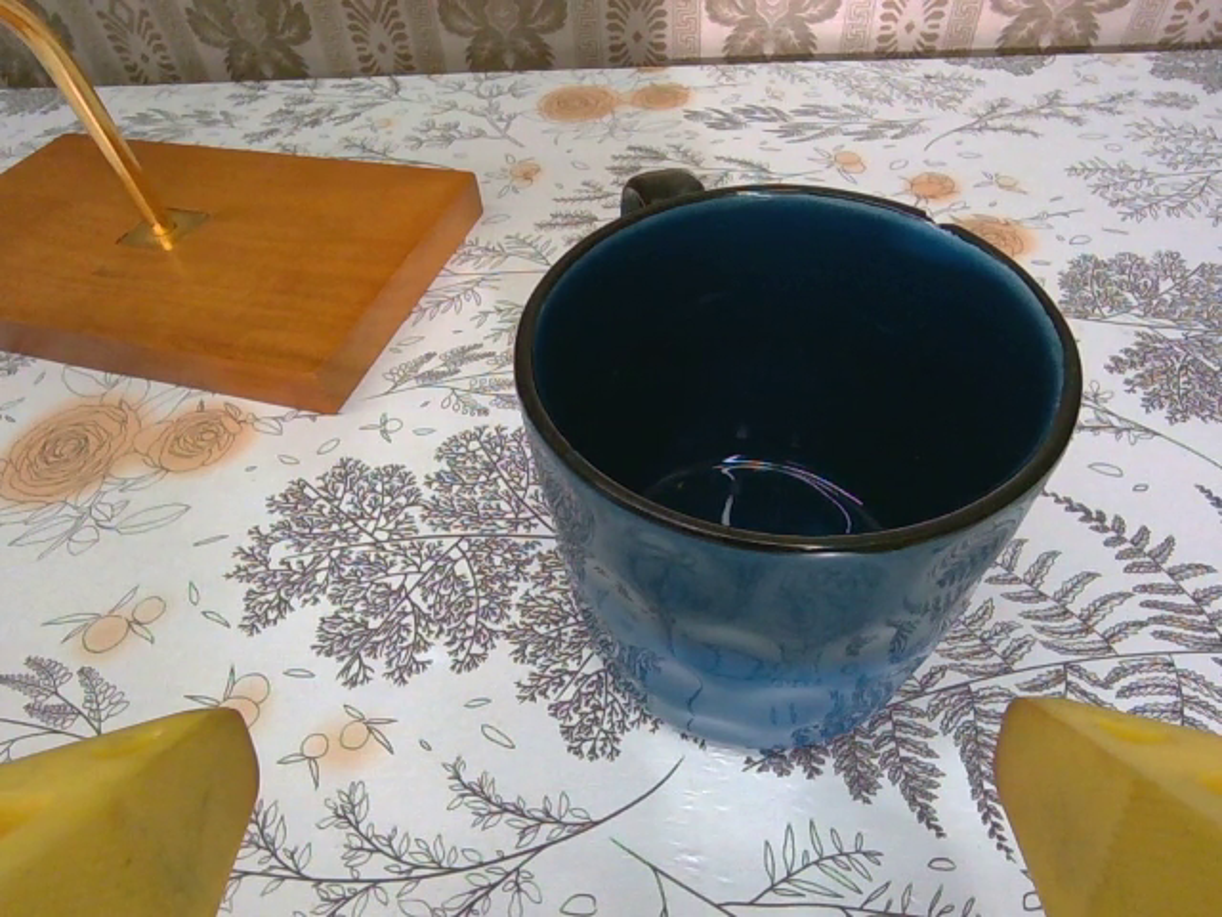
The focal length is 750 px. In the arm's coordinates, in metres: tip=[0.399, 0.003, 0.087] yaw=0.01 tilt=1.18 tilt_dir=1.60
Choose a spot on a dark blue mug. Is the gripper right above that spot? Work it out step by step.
Dark blue mug: at (793, 459)
Where the gripper would land: (647, 884)
Error right in the picture ≈ 0.042 m
Error up in the picture ≈ 0.092 m
Picture right, in the arm's axes = (cos(yaw), sin(yaw)) = (cos(0.01), sin(0.01)) = (1.000, 0.010)
Picture up, in the arm's axes = (-sin(yaw), cos(yaw)) = (-0.010, 1.000)
Move = error right × picture right + error up × picture up = 0.042 × (1.000, 0.010) + 0.092 × (-0.010, 1.000) = (0.041, 0.092) m
Goal = tip + move = (0.399, 0.003) + (0.041, 0.092) = (0.440, 0.095) m
Distance to move = √(0.041² + 0.092²) = 0.101 m
Lined up (within 0.02 m)? 0.101 ≥ 0.02, so no
